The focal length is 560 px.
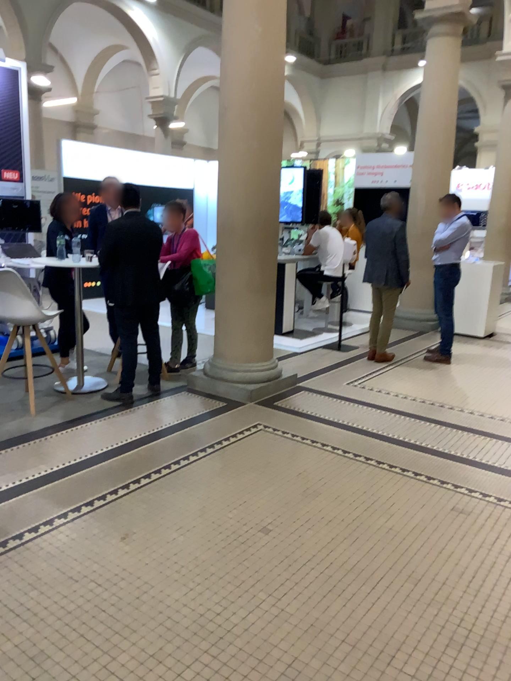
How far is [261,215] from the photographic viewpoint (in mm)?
4570

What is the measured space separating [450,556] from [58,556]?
177 cm

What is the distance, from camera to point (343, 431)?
13.4ft

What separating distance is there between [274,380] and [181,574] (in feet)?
8.67

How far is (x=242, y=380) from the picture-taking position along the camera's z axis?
187 inches

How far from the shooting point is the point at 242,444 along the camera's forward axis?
377cm

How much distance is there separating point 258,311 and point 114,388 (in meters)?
1.37

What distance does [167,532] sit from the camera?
2695 millimetres

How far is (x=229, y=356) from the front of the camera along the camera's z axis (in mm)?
4828

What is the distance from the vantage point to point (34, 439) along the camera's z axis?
147 inches

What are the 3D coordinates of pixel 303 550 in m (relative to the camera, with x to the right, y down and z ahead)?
(0.22, 0.98, 2.59)

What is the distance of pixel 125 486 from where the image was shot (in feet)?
10.2

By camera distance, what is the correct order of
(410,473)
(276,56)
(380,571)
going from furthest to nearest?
1. (276,56)
2. (410,473)
3. (380,571)

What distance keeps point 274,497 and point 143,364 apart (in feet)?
6.54

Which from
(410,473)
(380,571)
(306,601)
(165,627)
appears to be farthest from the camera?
(410,473)

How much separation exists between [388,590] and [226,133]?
11.6 ft

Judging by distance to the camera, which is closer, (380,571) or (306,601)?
(306,601)

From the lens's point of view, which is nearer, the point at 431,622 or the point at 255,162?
the point at 431,622

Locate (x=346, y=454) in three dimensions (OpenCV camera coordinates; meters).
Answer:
(0.58, 0.76, 3.68)

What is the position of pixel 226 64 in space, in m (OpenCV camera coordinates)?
(-0.24, -2.14, 4.39)

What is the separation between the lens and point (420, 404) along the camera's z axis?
185 inches

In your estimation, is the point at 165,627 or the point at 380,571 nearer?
the point at 165,627

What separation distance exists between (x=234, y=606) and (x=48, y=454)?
1792 millimetres
